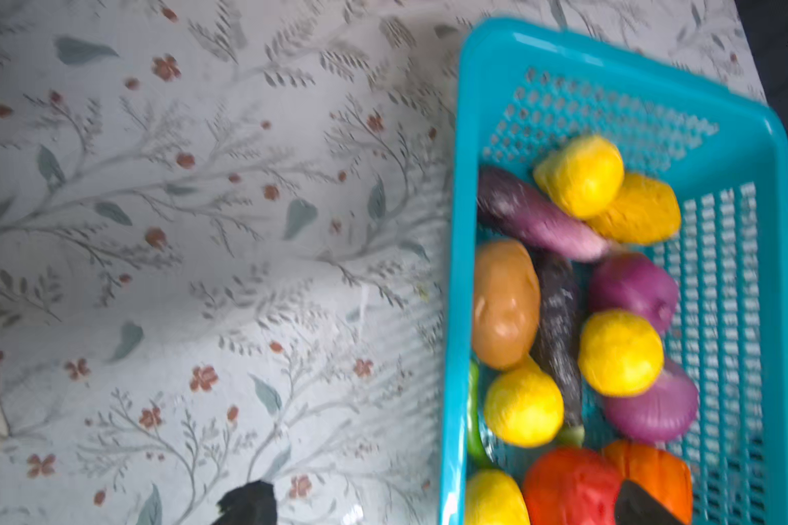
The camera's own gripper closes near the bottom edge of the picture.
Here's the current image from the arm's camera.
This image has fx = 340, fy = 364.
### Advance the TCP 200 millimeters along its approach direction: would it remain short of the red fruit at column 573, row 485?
no

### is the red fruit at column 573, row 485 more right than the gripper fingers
yes

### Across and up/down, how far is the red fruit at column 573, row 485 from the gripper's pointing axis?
right 90 millimeters / down 116 millimeters

